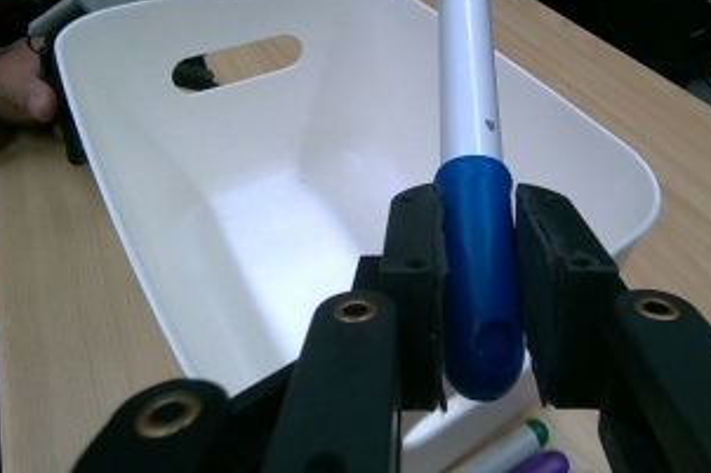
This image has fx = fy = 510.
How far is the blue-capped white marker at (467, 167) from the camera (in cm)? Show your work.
Real size ~ 1.7 cm
Endpoints: (438, 169), (504, 166)
Apparent size = sqrt((504 - 438)**2 + (169 - 166)**2) = 66 px
Depth = focal length * real size / apparent size = 510 * 1.7 / 66 = 13.1 cm
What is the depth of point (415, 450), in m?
0.18
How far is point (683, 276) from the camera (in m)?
0.35
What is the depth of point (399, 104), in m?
0.35
